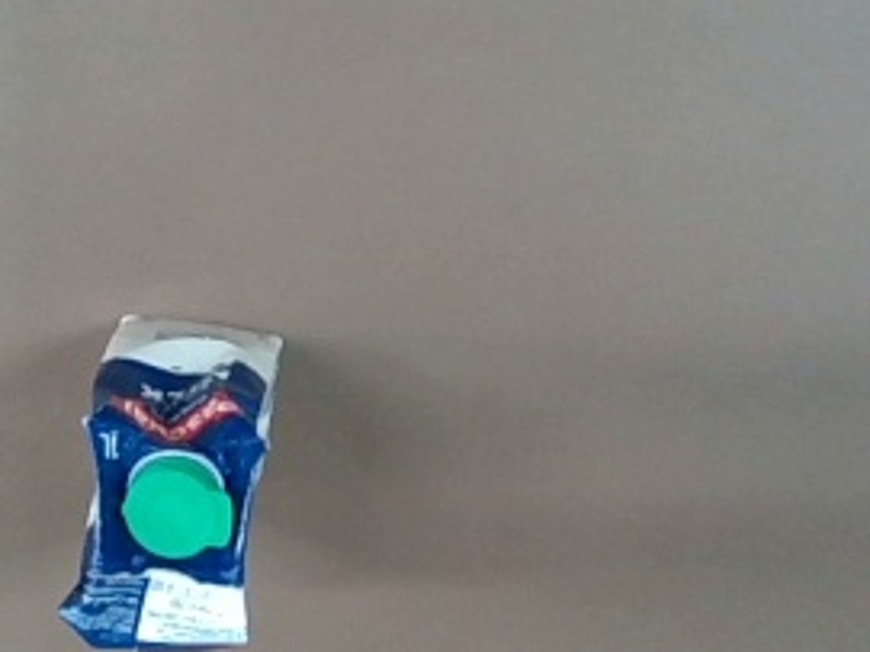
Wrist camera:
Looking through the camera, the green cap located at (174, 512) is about 39.6 cm away.
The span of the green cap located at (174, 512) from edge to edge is 3.4 cm.
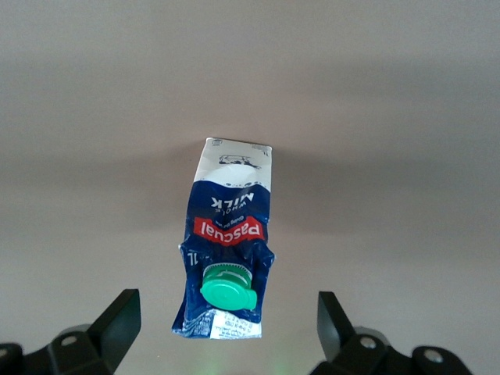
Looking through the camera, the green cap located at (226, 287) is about 17.9 cm away.
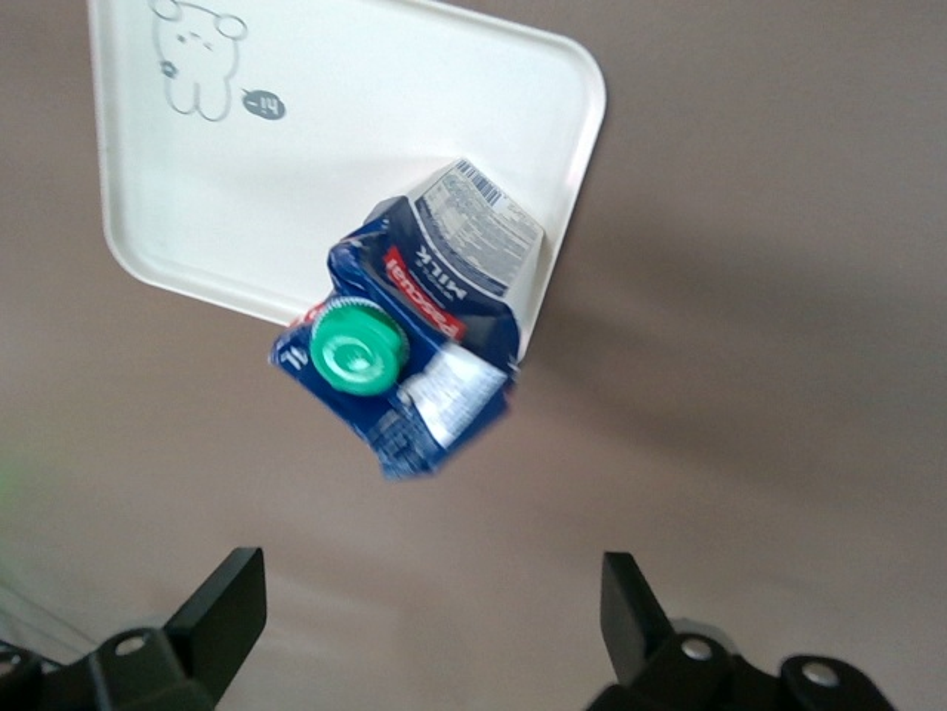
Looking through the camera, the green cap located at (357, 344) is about 18.9 cm away.
